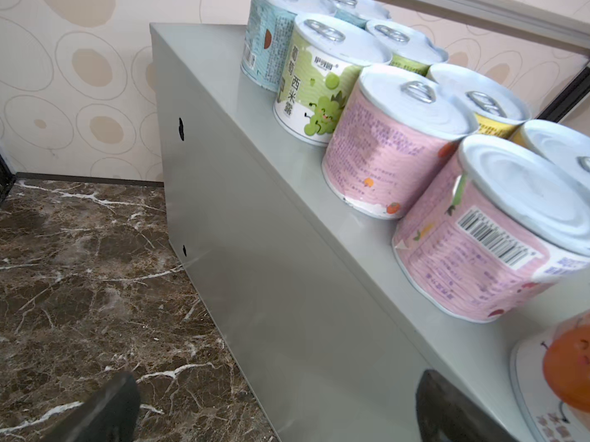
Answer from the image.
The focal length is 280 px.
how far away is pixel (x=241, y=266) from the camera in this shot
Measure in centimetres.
29 centimetres

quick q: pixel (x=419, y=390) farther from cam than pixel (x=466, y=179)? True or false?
false

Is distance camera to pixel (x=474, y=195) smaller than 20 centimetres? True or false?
true

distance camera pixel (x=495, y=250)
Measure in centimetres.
13 centimetres

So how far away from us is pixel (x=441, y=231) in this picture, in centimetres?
14 centimetres

